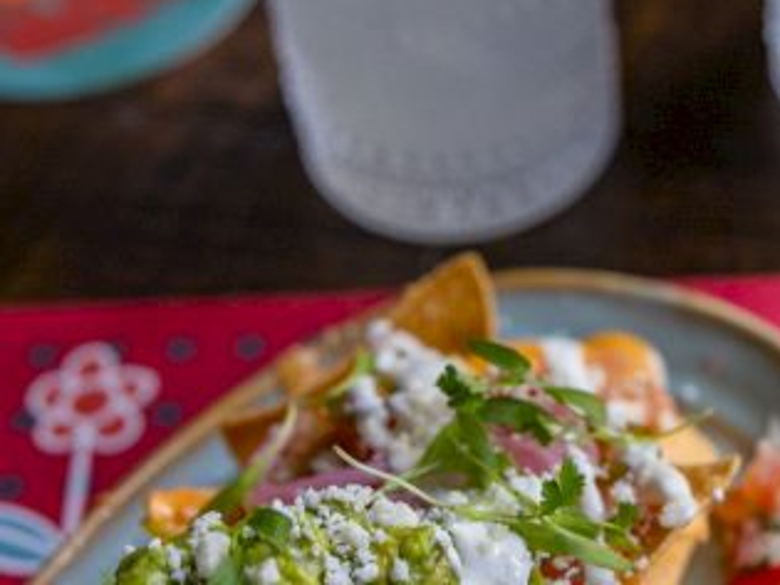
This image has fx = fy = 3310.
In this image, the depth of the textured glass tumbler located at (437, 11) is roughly 731 mm.
